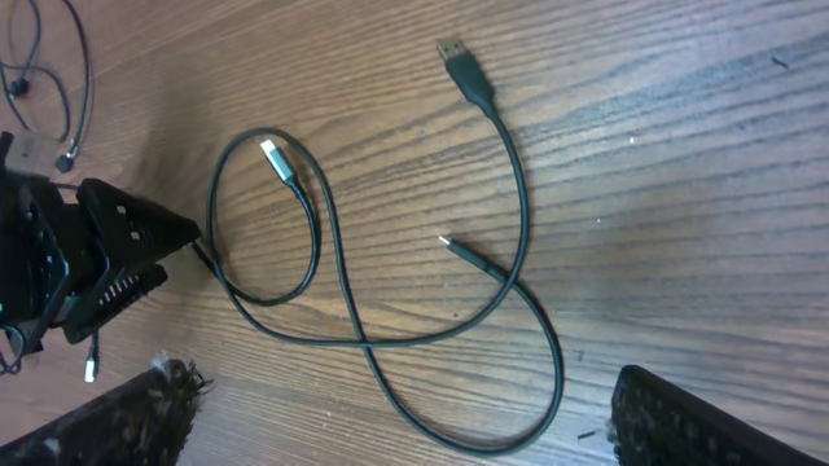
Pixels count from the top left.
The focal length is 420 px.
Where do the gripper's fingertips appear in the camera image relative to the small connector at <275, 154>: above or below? below
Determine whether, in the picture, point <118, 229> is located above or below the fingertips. above
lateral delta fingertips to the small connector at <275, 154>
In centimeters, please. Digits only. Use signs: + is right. -9.5
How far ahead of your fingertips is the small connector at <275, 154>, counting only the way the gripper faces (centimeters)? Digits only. 21.4
